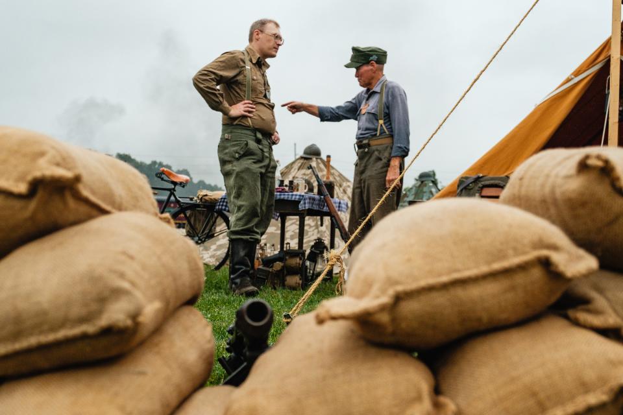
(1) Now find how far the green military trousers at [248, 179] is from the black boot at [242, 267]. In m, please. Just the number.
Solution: 0.6
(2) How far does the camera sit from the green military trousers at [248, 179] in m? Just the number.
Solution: 4.0
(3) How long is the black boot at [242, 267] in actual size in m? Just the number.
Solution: 0.4
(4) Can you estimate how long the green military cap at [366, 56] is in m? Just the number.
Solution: 0.3
